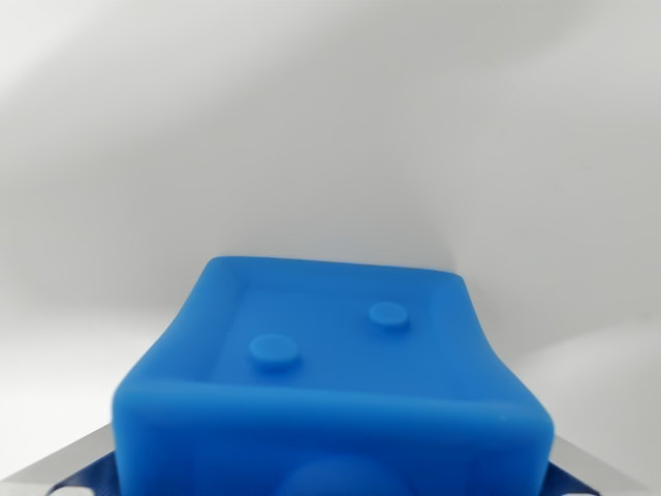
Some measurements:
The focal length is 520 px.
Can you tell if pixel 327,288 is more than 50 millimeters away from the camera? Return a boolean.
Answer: true
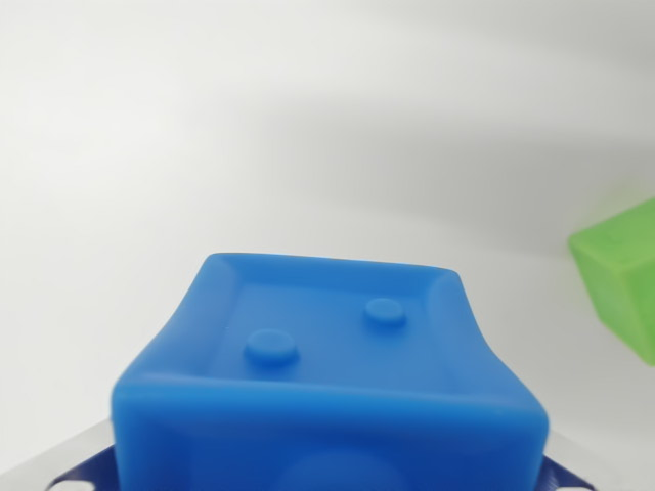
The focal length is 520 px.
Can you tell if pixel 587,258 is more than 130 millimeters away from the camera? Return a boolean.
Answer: true
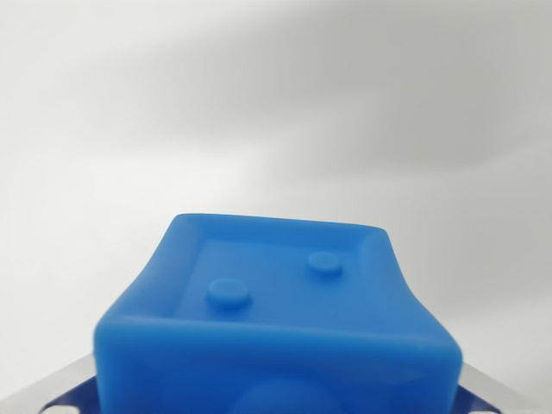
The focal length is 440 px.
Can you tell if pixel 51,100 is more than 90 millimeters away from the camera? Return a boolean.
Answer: true
